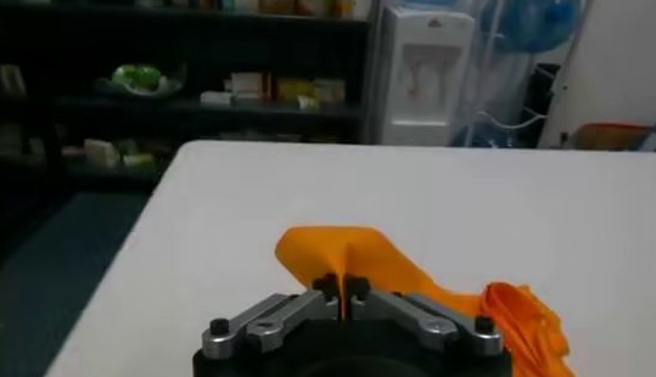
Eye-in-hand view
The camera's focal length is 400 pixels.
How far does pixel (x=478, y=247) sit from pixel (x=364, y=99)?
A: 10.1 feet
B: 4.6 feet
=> B
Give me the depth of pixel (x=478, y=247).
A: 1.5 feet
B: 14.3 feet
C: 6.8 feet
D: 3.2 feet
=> A
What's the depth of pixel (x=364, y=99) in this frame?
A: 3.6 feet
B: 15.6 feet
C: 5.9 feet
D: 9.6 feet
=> C
